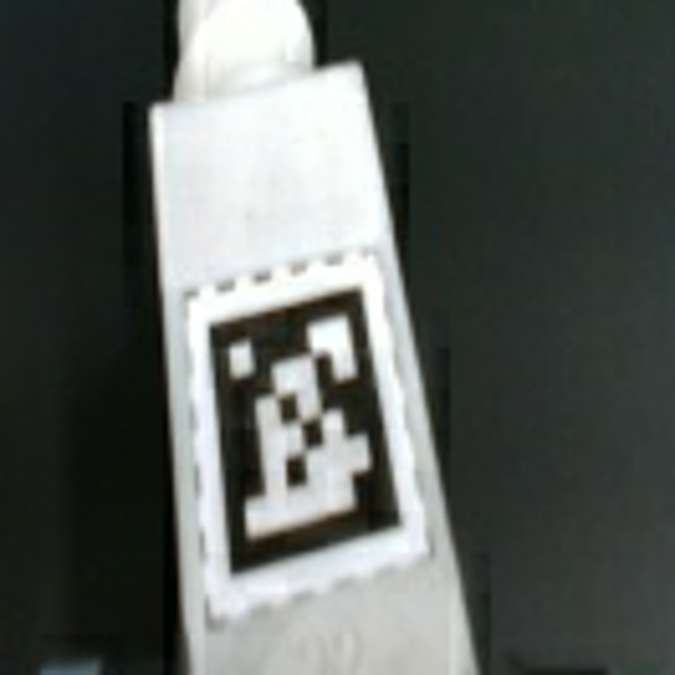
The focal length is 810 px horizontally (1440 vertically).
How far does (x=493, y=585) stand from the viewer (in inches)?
4.90

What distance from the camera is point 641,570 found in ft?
0.417

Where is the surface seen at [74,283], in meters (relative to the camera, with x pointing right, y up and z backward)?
(-0.046, 0.005, -0.138)

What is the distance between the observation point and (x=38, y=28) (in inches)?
6.26

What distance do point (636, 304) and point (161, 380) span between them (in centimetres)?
8.3

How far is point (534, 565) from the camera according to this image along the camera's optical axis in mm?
126

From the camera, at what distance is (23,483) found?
12.5 cm

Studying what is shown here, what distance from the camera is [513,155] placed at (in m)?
0.155

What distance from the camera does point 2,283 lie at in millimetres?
137

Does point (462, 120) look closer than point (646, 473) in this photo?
No

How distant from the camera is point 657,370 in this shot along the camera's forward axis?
140 mm

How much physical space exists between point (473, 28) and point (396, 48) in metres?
0.016

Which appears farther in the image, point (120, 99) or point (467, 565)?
point (120, 99)

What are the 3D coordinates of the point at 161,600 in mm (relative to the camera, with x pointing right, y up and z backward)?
(-26, -22, -120)

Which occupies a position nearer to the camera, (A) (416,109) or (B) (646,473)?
(B) (646,473)

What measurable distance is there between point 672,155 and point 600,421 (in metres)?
0.040

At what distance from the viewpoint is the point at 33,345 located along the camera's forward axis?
134 mm

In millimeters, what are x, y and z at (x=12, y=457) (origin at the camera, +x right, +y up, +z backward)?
(-52, -11, -126)
